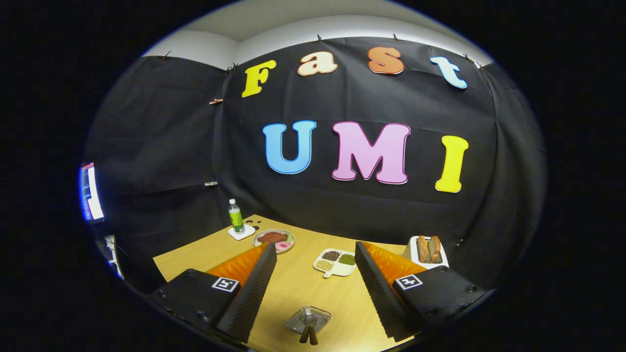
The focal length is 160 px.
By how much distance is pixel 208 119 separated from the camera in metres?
0.918

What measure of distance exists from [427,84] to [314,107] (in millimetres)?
602

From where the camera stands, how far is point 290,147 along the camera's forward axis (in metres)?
0.817

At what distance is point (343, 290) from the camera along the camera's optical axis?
40.5cm

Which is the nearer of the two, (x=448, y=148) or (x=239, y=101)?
(x=448, y=148)

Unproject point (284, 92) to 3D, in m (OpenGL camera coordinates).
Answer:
(-0.177, 0.575, -0.750)

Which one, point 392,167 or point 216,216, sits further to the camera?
point 216,216

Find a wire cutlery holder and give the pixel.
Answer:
[308, 318]

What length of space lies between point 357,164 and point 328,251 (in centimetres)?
46.2

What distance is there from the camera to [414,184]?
632mm

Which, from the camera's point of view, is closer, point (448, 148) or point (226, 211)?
point (448, 148)

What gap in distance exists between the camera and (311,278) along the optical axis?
0.474 metres

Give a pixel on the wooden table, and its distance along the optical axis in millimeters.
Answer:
(293, 288), 416 millimeters

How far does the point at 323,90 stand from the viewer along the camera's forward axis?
2.210 ft

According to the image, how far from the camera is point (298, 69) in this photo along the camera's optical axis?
683mm

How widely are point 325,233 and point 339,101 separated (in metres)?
0.805

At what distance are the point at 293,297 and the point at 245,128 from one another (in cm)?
104.5

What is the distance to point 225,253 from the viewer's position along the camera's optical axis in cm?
57.1

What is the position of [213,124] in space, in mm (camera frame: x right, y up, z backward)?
(-791, 514, -975)
